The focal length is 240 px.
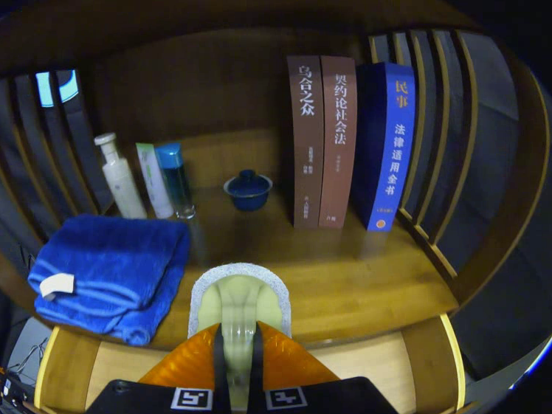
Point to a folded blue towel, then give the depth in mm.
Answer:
[110, 270], 195 mm

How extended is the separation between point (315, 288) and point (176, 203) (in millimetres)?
259

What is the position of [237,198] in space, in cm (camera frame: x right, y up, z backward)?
(-5.7, 1.6, -35.6)

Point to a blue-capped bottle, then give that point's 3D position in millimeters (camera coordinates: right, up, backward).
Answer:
(175, 181), at (-150, 46, -341)

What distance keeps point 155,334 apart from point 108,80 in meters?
0.490

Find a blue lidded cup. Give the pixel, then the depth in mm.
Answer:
(249, 190), 355 mm

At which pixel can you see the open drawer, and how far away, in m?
(375, 366), 0.242 m

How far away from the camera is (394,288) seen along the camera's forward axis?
0.243 metres

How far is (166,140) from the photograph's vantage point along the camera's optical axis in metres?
0.410

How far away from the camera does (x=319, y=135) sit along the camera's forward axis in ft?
0.861

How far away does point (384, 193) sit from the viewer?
0.296m

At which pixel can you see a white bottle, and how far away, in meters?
(120, 178), 0.321 meters

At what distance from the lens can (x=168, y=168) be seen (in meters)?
0.325

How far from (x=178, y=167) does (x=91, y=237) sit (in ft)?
0.544

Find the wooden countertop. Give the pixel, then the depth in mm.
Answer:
(353, 270), 274 mm

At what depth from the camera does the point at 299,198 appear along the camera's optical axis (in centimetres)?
31.8

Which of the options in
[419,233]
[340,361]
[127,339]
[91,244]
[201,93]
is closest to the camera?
[127,339]

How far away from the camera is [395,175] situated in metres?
0.279

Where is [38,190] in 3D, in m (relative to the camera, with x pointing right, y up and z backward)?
(-0.319, 0.039, -0.208)

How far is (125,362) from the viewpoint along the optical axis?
0.233 meters

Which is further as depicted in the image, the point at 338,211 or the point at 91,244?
the point at 338,211

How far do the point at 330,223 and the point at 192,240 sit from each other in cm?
20.2

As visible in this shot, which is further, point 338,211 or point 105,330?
point 338,211
